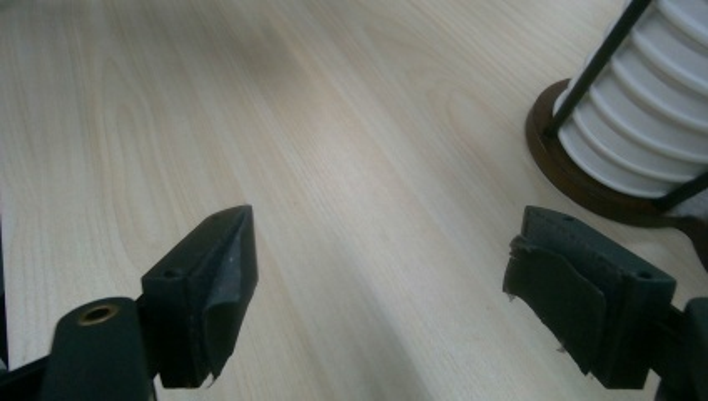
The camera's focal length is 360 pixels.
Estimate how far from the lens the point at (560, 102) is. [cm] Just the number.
21.3
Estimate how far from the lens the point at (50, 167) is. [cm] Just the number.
19.1
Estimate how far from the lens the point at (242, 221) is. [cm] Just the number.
8.8
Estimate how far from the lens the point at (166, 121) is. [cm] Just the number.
21.3
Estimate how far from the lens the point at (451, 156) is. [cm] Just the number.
21.1
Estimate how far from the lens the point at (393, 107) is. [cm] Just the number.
22.9
